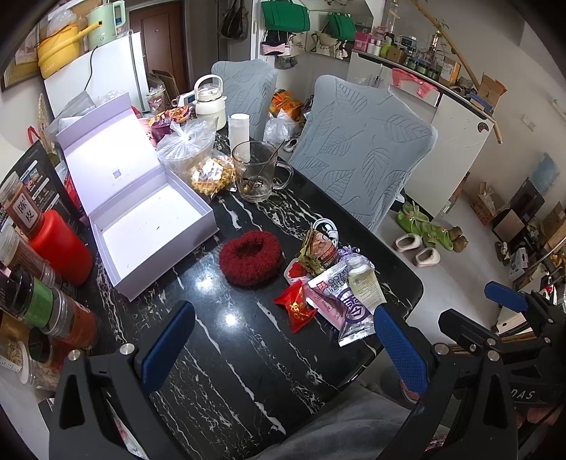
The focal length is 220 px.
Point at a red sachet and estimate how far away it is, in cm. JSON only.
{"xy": [296, 307], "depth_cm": 30.2}
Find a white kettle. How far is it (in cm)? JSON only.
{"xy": [210, 103], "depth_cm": 54.7}
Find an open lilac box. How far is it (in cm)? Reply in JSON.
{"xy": [148, 226], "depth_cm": 40.0}
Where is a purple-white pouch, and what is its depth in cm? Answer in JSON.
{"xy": [348, 311], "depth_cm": 28.1}
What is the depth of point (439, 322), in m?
0.12
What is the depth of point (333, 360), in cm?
28.5
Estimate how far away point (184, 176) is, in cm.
44.5
